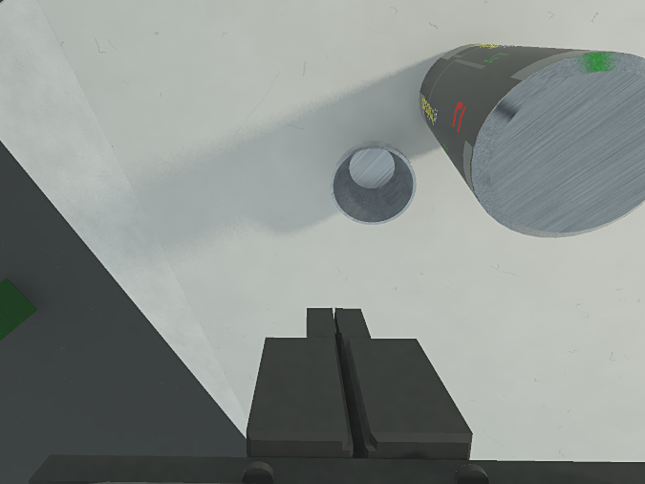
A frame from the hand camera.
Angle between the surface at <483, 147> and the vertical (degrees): 45
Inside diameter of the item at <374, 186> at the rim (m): 0.046
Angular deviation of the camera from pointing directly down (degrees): 31
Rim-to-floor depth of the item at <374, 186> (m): 0.036
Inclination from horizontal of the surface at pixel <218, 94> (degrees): 0
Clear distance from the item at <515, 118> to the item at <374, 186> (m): 0.018
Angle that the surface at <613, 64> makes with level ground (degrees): 45
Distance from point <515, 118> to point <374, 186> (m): 0.153
